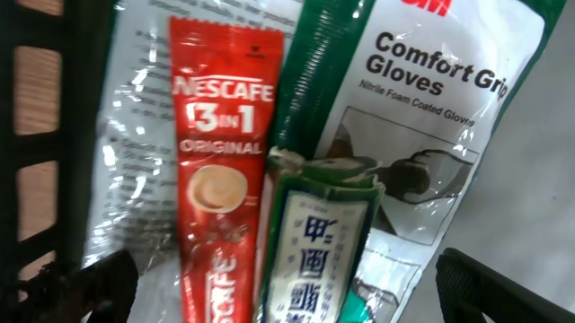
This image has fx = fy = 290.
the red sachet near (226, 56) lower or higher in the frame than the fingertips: higher
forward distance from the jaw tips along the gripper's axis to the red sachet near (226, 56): 0.8 in
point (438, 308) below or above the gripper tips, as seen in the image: below
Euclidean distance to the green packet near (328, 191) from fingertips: 1.3 in
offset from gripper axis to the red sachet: 0.7 in to the left and 2.4 in up
